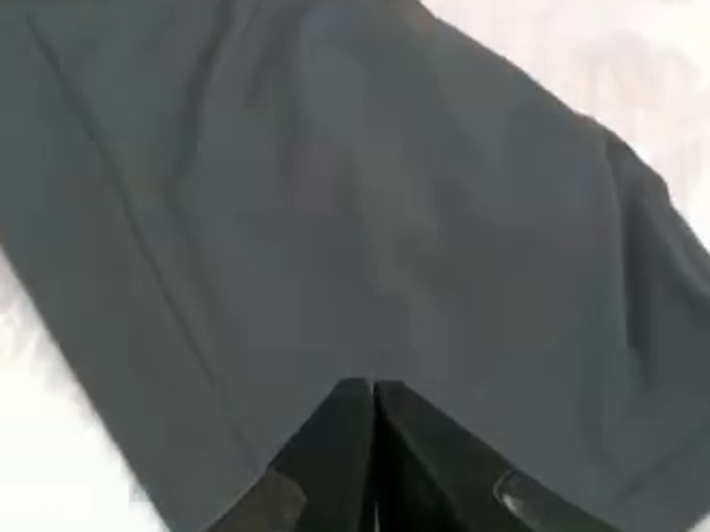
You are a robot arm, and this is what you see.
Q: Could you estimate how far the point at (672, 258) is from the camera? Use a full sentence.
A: Along the camera's viewing axis, the point at (672, 258) is 26.2 centimetres out.
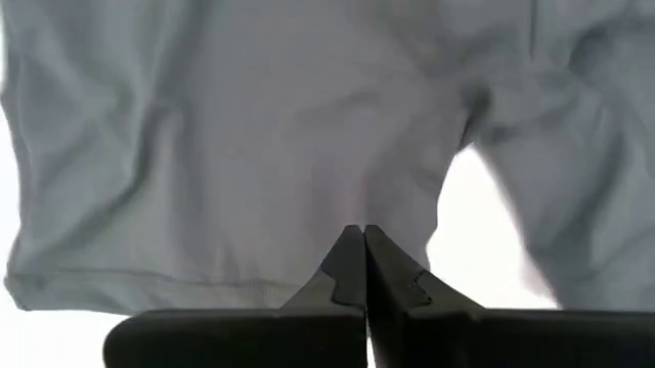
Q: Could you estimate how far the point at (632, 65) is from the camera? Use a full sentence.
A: Along the camera's viewing axis, the point at (632, 65) is 12.7 centimetres out.
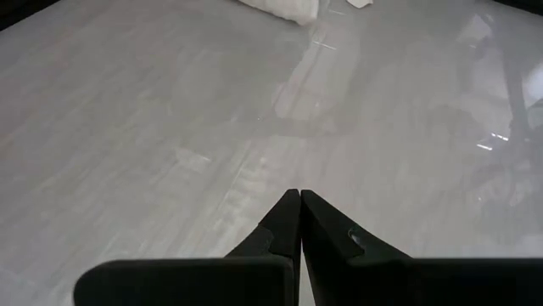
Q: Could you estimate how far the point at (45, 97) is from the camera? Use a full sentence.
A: Along the camera's viewing axis, the point at (45, 97) is 21.8 centimetres out.
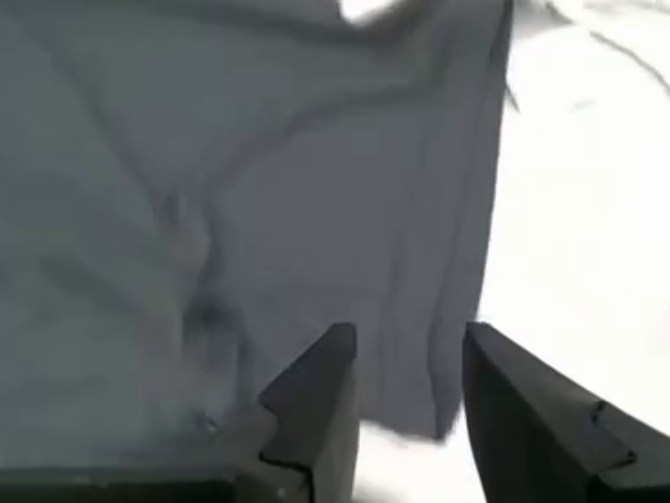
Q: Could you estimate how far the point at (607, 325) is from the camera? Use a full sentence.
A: Along the camera's viewing axis, the point at (607, 325) is 25.3 centimetres out.
